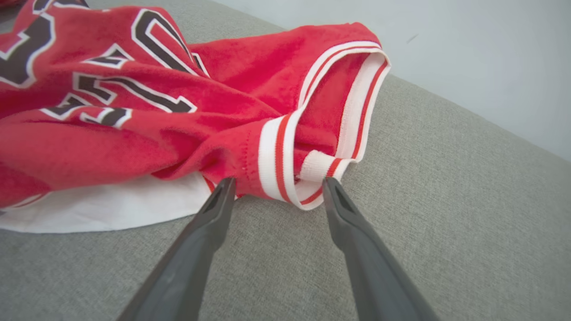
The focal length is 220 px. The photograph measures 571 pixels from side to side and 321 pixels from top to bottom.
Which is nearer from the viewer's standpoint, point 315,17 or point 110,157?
point 110,157

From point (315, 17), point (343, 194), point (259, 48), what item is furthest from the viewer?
point (315, 17)

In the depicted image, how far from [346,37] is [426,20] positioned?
26.8cm

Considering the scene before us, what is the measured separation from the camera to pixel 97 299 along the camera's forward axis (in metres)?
0.10

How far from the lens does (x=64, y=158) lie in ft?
0.30

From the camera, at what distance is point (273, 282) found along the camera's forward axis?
0.11 m

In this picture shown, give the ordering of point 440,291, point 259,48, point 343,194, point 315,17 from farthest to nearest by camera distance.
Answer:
point 315,17
point 259,48
point 440,291
point 343,194

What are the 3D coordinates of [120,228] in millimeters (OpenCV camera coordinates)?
(-88, 38, 116)

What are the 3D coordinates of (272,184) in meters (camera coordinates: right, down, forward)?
(-0.006, 0.011, 0.100)

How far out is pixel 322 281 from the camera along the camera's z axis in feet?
0.38

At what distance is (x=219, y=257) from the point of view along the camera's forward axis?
4.53 inches

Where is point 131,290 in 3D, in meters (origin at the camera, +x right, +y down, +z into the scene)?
(-0.075, 0.064, 0.104)

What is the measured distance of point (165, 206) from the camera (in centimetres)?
12.2

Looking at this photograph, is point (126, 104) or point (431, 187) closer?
point (126, 104)

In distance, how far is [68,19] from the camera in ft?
0.32

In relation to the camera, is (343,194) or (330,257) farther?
(330,257)

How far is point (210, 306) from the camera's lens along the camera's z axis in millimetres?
104

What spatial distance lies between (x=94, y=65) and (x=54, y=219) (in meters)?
0.09

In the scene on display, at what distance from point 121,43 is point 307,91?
10.2 cm

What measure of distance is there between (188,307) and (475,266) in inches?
6.42

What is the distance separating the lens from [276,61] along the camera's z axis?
15.4 cm

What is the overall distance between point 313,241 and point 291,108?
8.0 cm

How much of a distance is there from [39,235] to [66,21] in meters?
0.11
